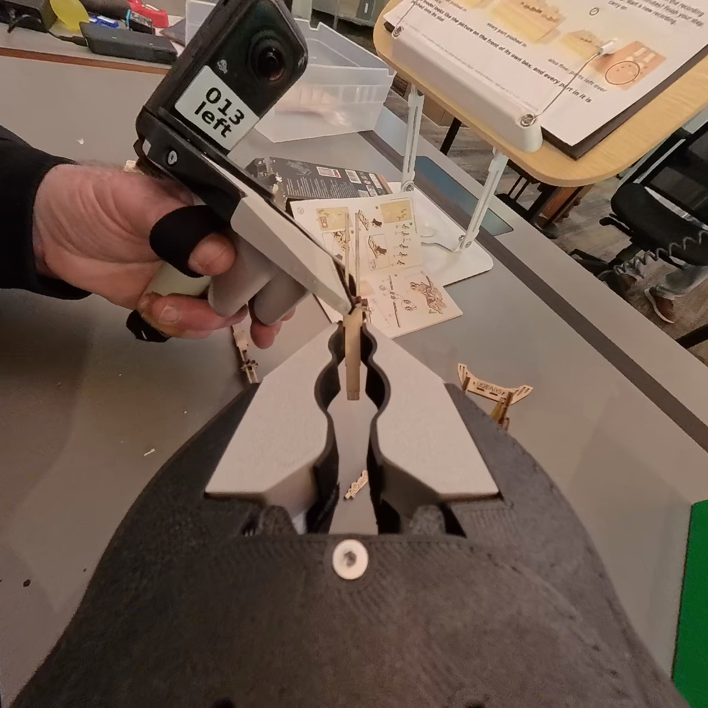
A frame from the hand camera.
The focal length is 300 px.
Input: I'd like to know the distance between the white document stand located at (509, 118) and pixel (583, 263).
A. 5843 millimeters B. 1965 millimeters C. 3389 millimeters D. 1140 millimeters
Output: B. 1965 millimeters
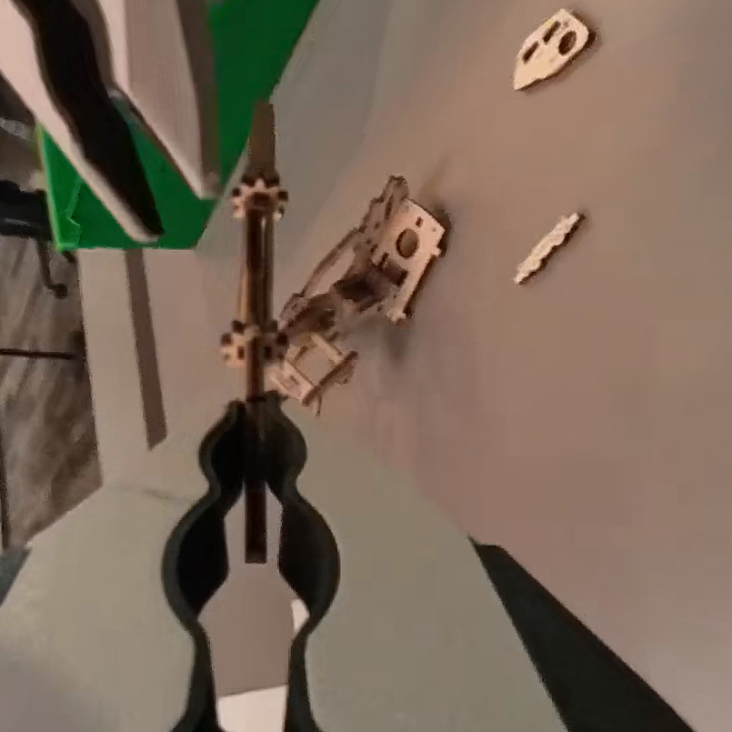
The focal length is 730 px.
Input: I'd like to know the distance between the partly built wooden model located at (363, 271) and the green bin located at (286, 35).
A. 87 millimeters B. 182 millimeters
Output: B. 182 millimeters
